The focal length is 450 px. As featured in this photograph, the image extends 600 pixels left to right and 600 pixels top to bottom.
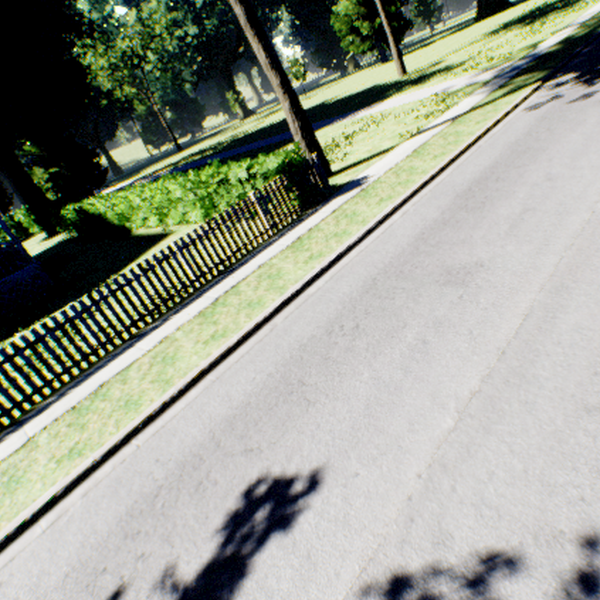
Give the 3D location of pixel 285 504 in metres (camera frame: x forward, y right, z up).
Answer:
(4.57, -0.11, -1.99)

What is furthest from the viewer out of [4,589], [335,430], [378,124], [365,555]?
[378,124]

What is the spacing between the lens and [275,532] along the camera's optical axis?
4351 mm

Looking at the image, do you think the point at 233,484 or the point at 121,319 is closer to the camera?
the point at 233,484

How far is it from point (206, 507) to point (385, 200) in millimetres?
7995

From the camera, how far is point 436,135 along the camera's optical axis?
14248 mm

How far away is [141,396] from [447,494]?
5397 millimetres

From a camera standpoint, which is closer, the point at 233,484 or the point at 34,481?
the point at 233,484

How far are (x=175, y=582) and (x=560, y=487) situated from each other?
3.51 metres

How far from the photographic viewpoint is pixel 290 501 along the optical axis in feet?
15.0

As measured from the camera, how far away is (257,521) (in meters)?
4.57

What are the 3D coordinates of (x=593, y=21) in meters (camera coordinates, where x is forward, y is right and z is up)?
(20.76, 14.81, 14.04)

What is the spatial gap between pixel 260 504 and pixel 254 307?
14.7 ft

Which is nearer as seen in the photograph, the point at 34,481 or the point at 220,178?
the point at 34,481

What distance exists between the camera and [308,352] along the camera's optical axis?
6759mm

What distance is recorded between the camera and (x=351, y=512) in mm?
4132

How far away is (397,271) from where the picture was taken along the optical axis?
7.66m

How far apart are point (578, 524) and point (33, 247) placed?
131ft

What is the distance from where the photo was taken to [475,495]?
3.68 m

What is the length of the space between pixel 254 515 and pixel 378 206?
7816 mm

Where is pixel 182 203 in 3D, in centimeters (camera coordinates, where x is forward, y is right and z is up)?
(1793, -439, 374)

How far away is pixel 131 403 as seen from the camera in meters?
7.63

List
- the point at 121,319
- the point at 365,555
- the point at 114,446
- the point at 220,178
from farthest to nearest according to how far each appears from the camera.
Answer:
the point at 220,178
the point at 121,319
the point at 114,446
the point at 365,555
